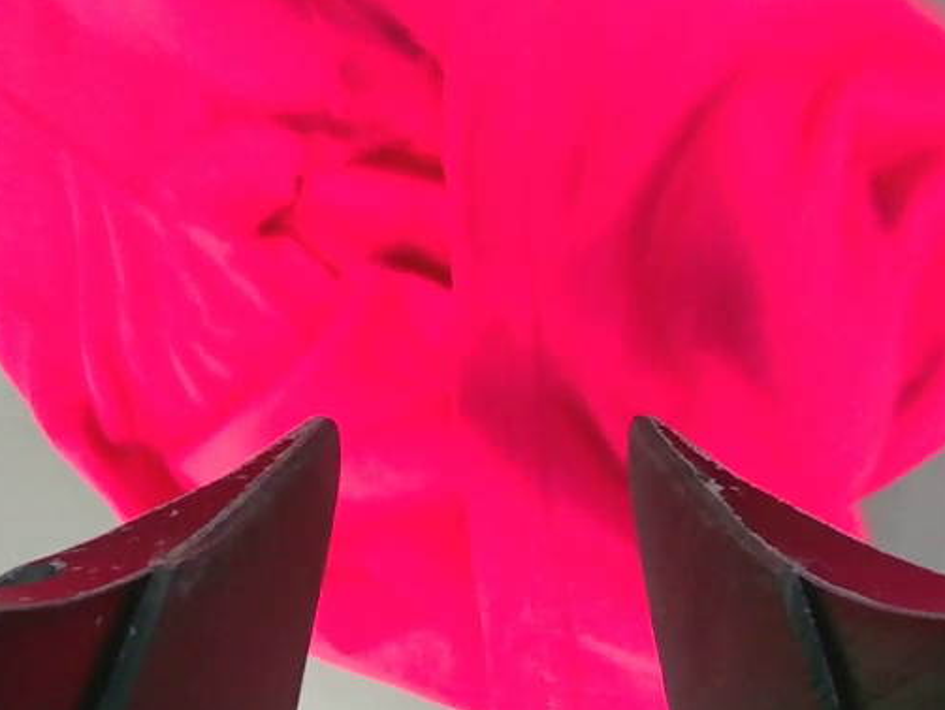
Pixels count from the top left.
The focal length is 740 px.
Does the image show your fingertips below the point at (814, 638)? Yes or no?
no
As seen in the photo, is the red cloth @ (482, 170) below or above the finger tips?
above
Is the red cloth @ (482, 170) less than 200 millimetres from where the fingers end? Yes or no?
yes
